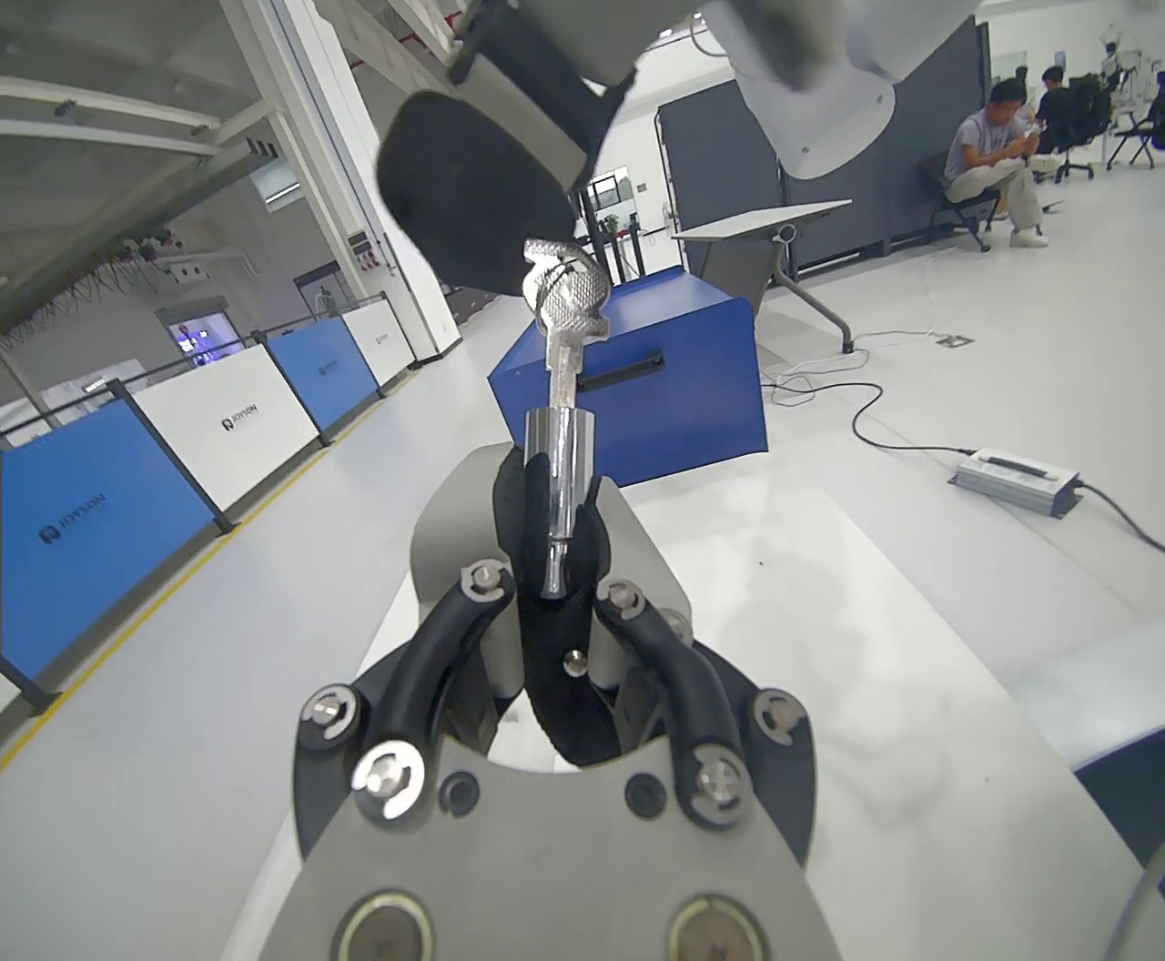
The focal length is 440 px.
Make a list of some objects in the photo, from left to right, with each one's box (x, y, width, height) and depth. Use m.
- white barrier panel: [134, 347, 184, 163], 3.296 m
- white folding table: [221, 455, 919, 506], 0.234 m
- blue barrier panel: [268, 317, 110, 113], 4.456 m
- white barrier panel: [342, 300, 73, 85], 5.523 m
- blue box: [489, 267, 278, 219], 0.670 m
- dark gray partition: [658, 18, 324, 249], 3.474 m
- white folding table: [674, 199, 180, 154], 2.328 m
- black chair: [919, 152, 83, 101], 3.121 m

